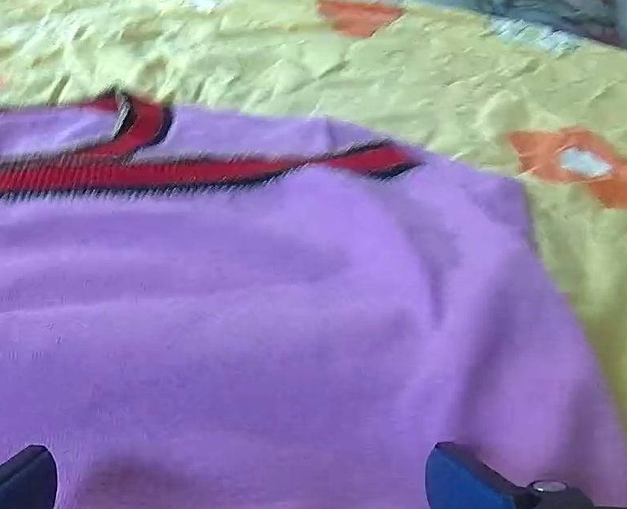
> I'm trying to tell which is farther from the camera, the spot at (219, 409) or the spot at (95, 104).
Of the spot at (219, 409) and the spot at (95, 104), the one farther from the camera is the spot at (95, 104).
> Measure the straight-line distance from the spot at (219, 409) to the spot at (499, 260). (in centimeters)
The segment joining the spot at (219, 409) and the spot at (499, 260) has a length of 11.6 cm.
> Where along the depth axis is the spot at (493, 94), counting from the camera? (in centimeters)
From the look of it, the spot at (493, 94) is 42.4 cm from the camera.
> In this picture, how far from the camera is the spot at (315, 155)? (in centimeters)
Relative to the camera, the spot at (315, 155) sits at a depth of 29.6 cm.
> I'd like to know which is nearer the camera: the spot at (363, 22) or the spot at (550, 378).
Of the spot at (550, 378) and the spot at (363, 22), the one nearer the lens is the spot at (550, 378).
